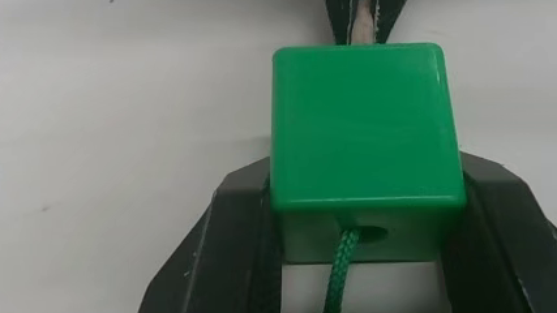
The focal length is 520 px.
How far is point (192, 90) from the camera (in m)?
0.116
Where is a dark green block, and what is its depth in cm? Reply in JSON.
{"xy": [365, 145], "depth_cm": 7.6}
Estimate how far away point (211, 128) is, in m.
0.110
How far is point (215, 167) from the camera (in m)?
0.105
